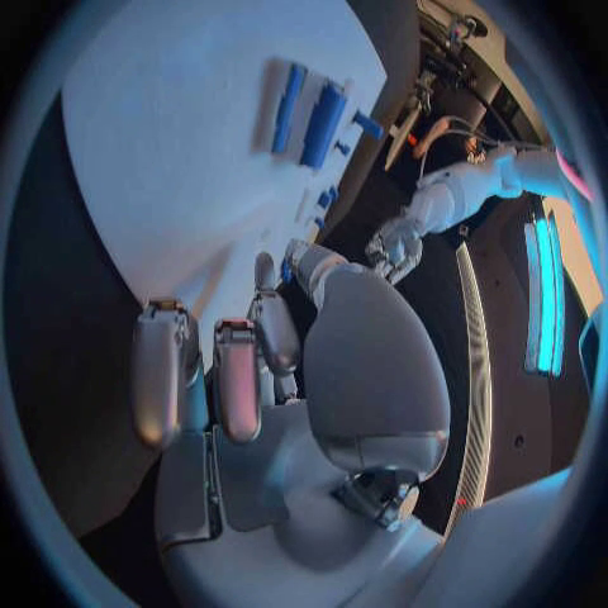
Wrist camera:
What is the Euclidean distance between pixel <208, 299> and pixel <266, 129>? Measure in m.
0.141 meters
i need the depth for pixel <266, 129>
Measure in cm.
10.0 centimeters
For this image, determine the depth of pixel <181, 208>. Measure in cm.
8.4 centimeters
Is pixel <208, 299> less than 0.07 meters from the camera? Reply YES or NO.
NO
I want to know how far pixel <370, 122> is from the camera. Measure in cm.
16.7 centimeters
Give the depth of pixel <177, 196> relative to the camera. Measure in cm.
7.7 centimeters
